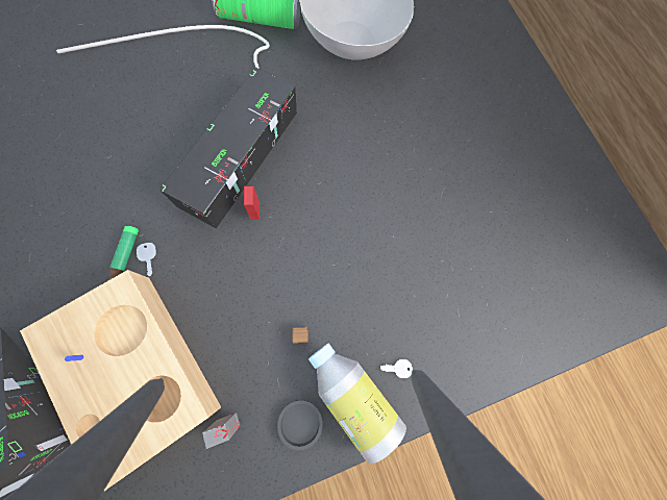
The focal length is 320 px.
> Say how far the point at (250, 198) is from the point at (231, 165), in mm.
52
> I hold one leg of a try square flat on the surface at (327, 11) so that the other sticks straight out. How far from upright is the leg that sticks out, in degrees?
43
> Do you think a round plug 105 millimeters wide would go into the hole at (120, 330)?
No.
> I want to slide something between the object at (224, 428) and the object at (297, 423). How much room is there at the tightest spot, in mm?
45
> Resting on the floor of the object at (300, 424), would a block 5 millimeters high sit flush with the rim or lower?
Yes.
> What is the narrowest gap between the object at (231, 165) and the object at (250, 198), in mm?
21
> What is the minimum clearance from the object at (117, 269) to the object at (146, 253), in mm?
5
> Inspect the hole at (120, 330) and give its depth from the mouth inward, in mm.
11
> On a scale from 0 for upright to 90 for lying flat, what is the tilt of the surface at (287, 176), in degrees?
90
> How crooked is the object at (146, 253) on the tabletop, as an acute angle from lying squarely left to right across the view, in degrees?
74
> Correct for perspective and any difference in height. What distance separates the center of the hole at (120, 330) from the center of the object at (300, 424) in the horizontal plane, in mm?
224
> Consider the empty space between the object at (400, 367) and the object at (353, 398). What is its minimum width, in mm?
26
